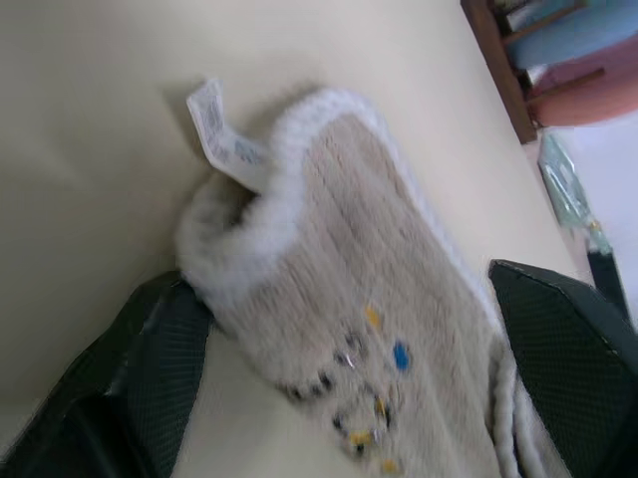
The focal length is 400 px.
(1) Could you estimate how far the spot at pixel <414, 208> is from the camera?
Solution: Roughly 6.4 inches from the viewpoint.
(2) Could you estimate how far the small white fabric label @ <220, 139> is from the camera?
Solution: Roughly 3.9 inches from the viewpoint.
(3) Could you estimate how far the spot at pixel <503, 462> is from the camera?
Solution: Roughly 6.6 inches from the viewpoint.
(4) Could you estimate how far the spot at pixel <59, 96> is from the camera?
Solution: Roughly 3.0 inches from the viewpoint.
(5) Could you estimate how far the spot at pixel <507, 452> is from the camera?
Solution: Roughly 6.7 inches from the viewpoint.
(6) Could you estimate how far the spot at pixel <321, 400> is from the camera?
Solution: Roughly 4.0 inches from the viewpoint.
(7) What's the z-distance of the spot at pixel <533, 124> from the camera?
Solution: It's 17.9 inches away.
